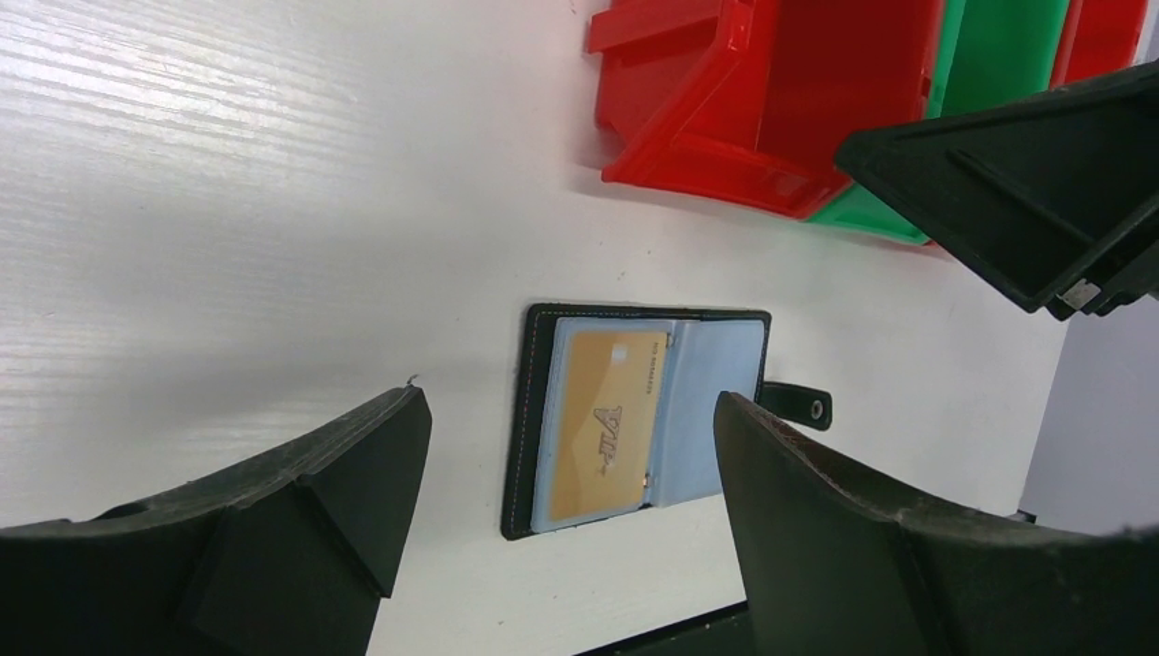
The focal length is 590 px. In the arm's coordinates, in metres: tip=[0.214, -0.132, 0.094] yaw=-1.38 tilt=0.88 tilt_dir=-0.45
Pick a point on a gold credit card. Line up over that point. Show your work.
Gold credit card: at (614, 358)
Spot straight below the gripper: (437, 335)
Gap right in the picture ≈ 0.078 m
Gap up in the picture ≈ -0.019 m
Picture right, in the arm's axes = (cos(yaw), sin(yaw)) = (cos(-1.38), sin(-1.38)) = (0.190, -0.982)
Picture up, in the arm's axes = (-sin(yaw), cos(yaw)) = (0.982, 0.190)
Move = gap right × picture right + gap up × picture up = 0.078 × (0.190, -0.982) + (-0.019) × (0.982, 0.190) = (-0.004, -0.080) m
Goal = tip + move = (0.214, -0.132) + (-0.004, -0.080) = (0.210, -0.212) m
Distance to move = √((-0.004)² + (-0.080)²) = 0.080 m
Lined up already (within 0.02 m)? 0.080 ≥ 0.02, so no
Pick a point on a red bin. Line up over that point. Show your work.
Red bin: at (730, 151)
Spot straight below the gripper: (437, 335)
Gap right in the picture ≈ 0.101 m
Gap up in the picture ≈ 0.068 m
Picture right, in the arm's axes = (cos(yaw), sin(yaw)) = (cos(-1.38), sin(-1.38)) = (0.190, -0.982)
Picture up, in the arm's axes = (-sin(yaw), cos(yaw)) = (0.982, 0.190)
Move = gap right × picture right + gap up × picture up = 0.101 × (0.190, -0.982) + 0.068 × (0.982, 0.190) = (0.086, -0.086) m
Goal = tip + move = (0.214, -0.132) + (0.086, -0.086) = (0.300, -0.218) m
Distance to move = √(0.086² + (-0.086)²) = 0.122 m
Lined up already (within 0.02 m)? 0.122 ≥ 0.02, so no
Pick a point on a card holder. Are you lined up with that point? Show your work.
Card holder: at (614, 458)
Spot straight below the gripper: (437, 335)
Gap right in the picture ≈ 0.080 m
Gap up in the picture ≈ -0.069 m
Picture right, in the arm's axes = (cos(yaw), sin(yaw)) = (cos(-1.38), sin(-1.38)) = (0.190, -0.982)
Picture up, in the arm's axes = (-sin(yaw), cos(yaw)) = (0.982, 0.190)
Move = gap right × picture right + gap up × picture up = 0.080 × (0.190, -0.982) + (-0.069) × (0.982, 0.190) = (-0.053, -0.092) m
Goal = tip + move = (0.214, -0.132) + (-0.053, -0.092) = (0.161, -0.224) m
Distance to move = √((-0.053)² + (-0.092)²) = 0.106 m
Lined up (within 0.02 m)? 0.106 ≥ 0.02, so no
